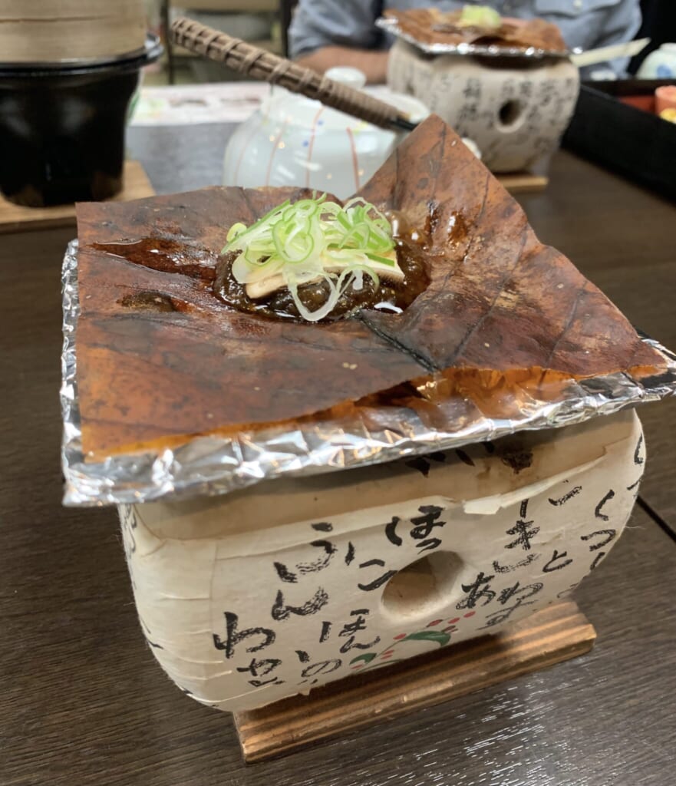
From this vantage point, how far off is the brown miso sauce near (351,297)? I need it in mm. 341 millimetres
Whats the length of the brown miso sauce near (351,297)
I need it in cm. 6.9 centimetres
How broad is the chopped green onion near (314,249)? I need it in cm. 5.7 centimetres
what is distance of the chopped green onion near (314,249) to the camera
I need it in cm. 34.2 centimetres
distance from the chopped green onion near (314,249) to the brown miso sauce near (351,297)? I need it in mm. 20 millimetres
